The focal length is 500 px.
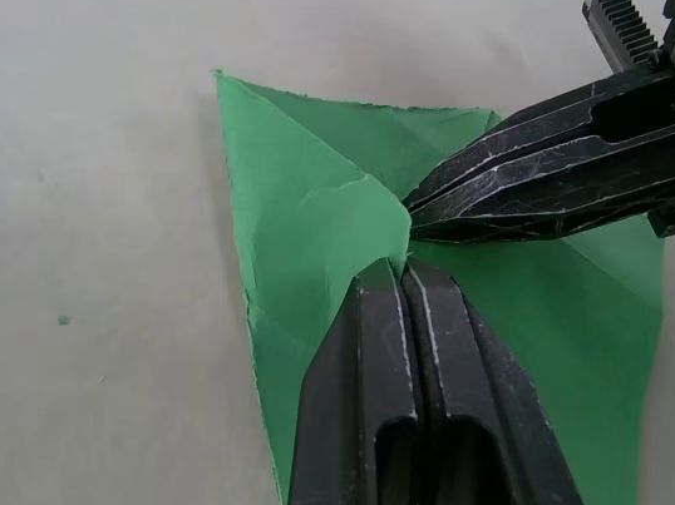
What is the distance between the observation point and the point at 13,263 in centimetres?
11.2

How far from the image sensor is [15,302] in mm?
108

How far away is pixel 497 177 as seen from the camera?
111 millimetres

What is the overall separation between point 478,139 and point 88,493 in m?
0.113

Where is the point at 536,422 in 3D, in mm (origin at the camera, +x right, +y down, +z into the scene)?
(25, 21, 60)

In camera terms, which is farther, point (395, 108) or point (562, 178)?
point (395, 108)

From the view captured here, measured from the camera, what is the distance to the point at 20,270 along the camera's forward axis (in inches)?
4.40

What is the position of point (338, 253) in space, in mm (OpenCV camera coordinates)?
(0, 0, 111)

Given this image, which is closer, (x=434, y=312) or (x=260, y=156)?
(x=434, y=312)

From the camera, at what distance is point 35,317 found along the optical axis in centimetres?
10.8

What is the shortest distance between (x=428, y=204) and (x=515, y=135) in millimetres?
26

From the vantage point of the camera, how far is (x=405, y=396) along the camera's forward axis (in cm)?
6.0

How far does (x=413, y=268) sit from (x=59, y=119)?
10.8cm

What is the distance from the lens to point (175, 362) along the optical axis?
11.2 cm

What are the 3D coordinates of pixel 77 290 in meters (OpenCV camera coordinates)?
(-0.058, 0.008, 0.113)

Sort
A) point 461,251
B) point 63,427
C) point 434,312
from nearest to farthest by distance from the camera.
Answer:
point 434,312 → point 63,427 → point 461,251

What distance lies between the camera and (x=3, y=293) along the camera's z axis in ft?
0.356

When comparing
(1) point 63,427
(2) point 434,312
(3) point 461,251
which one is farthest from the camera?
(3) point 461,251

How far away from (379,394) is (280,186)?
0.250ft

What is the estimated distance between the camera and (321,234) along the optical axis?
11.8cm

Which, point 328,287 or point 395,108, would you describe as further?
point 395,108

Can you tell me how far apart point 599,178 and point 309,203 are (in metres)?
0.068

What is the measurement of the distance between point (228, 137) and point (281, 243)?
0.127ft
